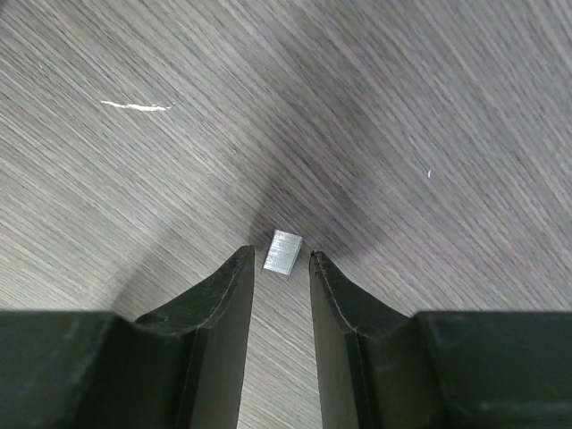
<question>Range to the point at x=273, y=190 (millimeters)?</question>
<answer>140 millimeters.</answer>
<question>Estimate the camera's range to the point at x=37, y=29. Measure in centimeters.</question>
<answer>11.8 centimeters.</answer>
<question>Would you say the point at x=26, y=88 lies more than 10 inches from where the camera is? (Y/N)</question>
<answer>N.</answer>
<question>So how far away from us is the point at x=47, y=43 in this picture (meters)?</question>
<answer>0.120 meters.</answer>
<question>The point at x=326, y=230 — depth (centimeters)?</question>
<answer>14.6 centimeters.</answer>
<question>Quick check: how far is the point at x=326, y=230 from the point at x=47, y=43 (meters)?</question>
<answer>0.122 meters.</answer>
